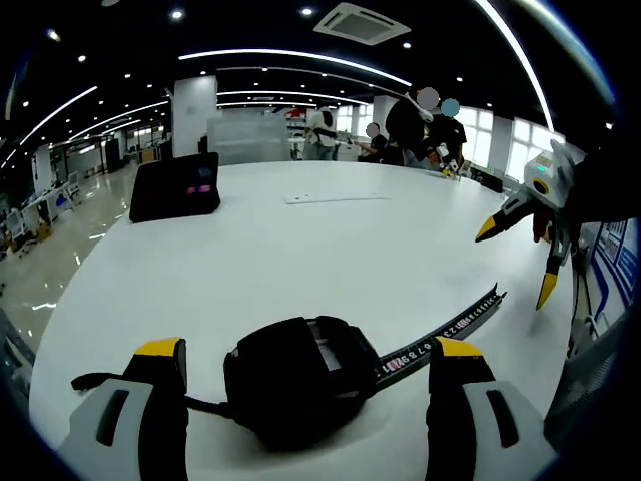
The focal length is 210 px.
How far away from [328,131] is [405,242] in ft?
8.318

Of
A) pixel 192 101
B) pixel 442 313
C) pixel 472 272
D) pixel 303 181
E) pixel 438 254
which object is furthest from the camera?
pixel 192 101

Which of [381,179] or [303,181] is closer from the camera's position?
[303,181]

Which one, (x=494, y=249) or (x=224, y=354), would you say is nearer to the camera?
(x=224, y=354)

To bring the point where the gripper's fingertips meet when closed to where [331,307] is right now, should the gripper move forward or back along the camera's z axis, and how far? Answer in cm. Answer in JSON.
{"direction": "forward", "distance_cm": 10.5}

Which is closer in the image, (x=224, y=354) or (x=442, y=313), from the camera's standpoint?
(x=224, y=354)

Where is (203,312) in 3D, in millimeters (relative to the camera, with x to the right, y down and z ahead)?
(-117, 72, 193)

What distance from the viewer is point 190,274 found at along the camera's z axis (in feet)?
0.797

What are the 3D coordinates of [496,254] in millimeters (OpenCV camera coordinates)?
(402, 23, 342)

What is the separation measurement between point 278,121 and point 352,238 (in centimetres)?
99.4

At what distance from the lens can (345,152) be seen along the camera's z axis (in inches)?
127.57

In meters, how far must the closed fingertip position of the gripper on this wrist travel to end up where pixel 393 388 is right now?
0.088

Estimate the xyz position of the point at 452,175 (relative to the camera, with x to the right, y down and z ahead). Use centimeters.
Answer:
(98.1, -48.4, 123.1)

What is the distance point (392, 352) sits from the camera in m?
0.158

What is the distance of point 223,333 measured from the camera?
17.5cm

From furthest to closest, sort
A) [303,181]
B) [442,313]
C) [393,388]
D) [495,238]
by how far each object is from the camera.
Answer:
[303,181] > [495,238] > [442,313] > [393,388]

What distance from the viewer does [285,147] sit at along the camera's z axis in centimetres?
109.6

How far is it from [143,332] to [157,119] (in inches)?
233.92

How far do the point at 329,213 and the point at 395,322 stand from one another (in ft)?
0.948

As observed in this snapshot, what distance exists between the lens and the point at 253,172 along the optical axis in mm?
775

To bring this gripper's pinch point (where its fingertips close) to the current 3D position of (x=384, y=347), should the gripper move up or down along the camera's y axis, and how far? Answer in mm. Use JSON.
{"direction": "down", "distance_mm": 40}

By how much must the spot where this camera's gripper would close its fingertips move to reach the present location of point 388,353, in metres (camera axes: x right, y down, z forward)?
(0.064, 0.043, 0.054)

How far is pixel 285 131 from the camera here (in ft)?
3.512

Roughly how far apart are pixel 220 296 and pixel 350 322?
0.144m

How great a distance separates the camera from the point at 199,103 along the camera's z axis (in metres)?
3.331

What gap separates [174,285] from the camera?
0.220 metres

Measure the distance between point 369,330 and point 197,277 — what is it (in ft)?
0.700
